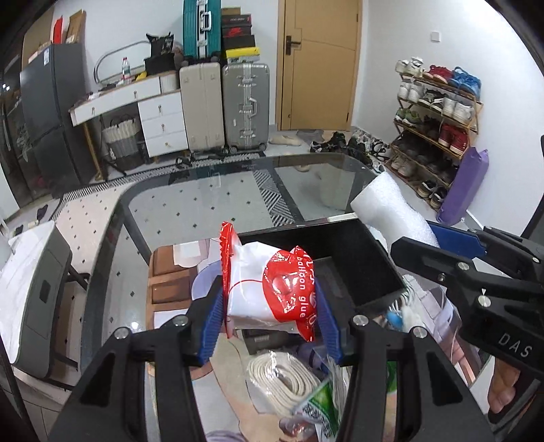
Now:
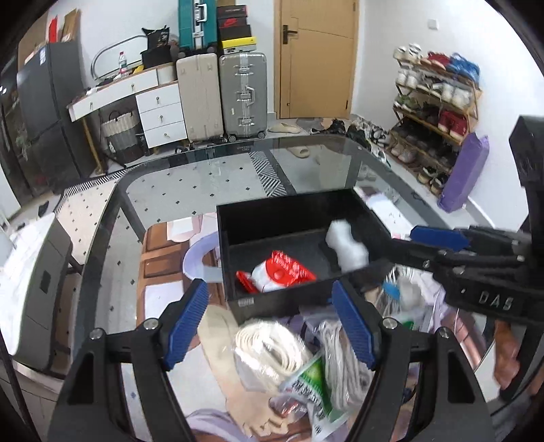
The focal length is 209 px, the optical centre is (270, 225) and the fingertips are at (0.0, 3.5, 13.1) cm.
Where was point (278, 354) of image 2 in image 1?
[289, 380]
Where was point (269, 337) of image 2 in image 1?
[280, 365]
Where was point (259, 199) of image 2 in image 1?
[267, 229]
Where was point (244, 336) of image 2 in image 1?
[257, 364]
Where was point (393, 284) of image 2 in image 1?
[396, 314]
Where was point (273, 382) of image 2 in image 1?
[284, 406]
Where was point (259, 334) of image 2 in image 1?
[272, 363]
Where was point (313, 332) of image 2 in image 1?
[322, 360]
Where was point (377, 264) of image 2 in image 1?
[384, 298]
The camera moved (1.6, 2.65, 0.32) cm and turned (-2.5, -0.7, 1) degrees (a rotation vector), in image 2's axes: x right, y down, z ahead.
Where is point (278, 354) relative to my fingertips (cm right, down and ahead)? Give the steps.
In image 1: (289, 380)
Lens distortion: too large to triangulate
Estimated depth: about 17.2 cm
Right of the camera: about 0.8 cm
Down from the camera: about 12.2 cm
Offset = (right, down, depth) - fingertips = (0.8, 12.2, 17.2) - (0.0, 3.5, 13.1) = (0.8, 8.7, 4.1) cm
If I closed now, would that point be between the fingertips? no
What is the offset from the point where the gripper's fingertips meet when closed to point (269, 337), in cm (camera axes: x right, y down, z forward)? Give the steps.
In image 1: (280, 365)
Lens distortion: too large to triangulate
Estimated depth: about 18.1 cm
Right of the camera: about -0.1 cm
Down from the camera: about 10.7 cm
Offset = (right, down, depth) - fingertips = (-0.1, 10.7, 18.1) - (0.0, 3.5, 13.1) = (-0.1, 7.2, 5.0) cm
If I closed now, would that point be between the fingertips? no
